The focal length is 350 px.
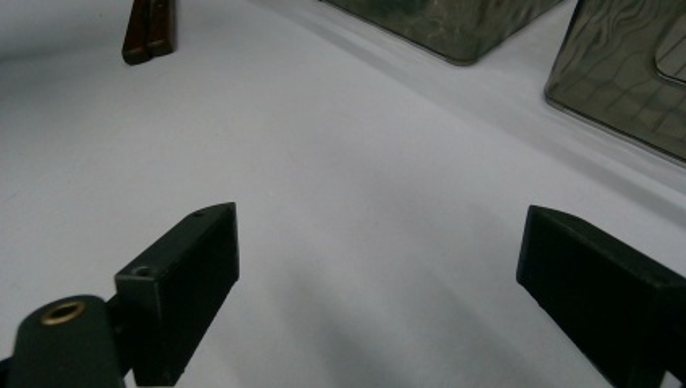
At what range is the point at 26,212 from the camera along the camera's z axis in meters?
0.175

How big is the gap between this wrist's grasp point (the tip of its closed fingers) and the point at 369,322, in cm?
3.9

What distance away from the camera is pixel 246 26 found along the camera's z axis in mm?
259

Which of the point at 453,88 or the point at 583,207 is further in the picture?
the point at 453,88

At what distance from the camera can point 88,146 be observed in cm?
19.9

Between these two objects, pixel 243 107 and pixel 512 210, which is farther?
pixel 243 107

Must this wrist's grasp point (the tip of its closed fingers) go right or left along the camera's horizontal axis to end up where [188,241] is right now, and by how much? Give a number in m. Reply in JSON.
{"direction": "left", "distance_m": 0.041}

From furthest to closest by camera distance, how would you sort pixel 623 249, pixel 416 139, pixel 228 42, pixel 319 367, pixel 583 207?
pixel 228 42 > pixel 416 139 > pixel 583 207 > pixel 319 367 > pixel 623 249

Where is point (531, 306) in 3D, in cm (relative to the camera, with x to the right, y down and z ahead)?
(6.5, 3.8, 12.0)

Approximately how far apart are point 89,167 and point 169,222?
0.070 metres

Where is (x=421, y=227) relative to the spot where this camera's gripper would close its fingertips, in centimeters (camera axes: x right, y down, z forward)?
(2.3, 0.5, 3.1)

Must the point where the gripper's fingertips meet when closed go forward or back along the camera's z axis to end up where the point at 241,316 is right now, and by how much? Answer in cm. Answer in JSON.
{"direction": "forward", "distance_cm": 1.8}

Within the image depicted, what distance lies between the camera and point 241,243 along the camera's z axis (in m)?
0.149

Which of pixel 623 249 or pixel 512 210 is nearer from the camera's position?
pixel 623 249

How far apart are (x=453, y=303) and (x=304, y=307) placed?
54 millimetres

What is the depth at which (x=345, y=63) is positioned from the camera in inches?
8.50

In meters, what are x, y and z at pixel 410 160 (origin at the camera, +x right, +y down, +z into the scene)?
(0.032, -0.016, 0.165)

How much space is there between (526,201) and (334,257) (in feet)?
0.271

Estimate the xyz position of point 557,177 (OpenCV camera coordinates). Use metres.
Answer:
(0.092, -0.008, 0.149)

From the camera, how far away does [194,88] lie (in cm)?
22.1

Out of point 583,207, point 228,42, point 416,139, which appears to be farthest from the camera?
point 228,42

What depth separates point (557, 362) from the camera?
109mm

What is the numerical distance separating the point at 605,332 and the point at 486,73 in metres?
0.162

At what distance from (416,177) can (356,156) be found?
3.1 cm

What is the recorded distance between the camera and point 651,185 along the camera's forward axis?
0.464ft

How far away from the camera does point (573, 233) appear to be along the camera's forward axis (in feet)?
0.238

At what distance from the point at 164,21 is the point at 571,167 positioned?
28.1cm
